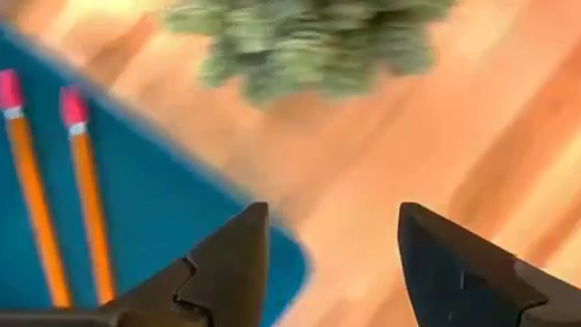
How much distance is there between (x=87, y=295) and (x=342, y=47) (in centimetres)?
24.2

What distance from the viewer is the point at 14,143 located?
0.944 feet

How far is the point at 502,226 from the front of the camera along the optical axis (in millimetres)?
298

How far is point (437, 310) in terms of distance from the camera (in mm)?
84

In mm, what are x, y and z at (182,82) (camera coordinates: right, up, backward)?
(-72, 54, -288)

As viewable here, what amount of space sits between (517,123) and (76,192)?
302mm

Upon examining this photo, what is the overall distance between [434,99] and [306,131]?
0.294 feet

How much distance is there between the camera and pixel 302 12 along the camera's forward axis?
16.3 cm

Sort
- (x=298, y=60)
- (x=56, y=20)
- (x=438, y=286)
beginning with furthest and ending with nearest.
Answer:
1. (x=56, y=20)
2. (x=298, y=60)
3. (x=438, y=286)

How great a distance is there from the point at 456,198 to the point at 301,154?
11.1cm

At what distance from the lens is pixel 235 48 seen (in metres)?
0.186

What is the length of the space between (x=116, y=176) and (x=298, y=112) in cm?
12.8

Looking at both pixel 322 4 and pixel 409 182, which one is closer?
pixel 322 4

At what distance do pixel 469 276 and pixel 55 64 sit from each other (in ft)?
0.960

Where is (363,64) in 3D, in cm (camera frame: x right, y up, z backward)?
(3.3, 4.4, -19.2)

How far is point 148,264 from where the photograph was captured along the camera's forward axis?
298mm

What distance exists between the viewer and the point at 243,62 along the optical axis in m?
0.192

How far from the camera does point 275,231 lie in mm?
297

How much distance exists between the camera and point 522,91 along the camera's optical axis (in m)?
0.290

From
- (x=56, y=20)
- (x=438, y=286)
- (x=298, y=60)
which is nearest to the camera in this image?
(x=438, y=286)

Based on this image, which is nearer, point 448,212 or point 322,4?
point 322,4

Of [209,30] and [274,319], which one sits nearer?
[209,30]

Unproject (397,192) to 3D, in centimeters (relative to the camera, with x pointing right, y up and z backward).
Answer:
(7.3, -2.0, -29.6)
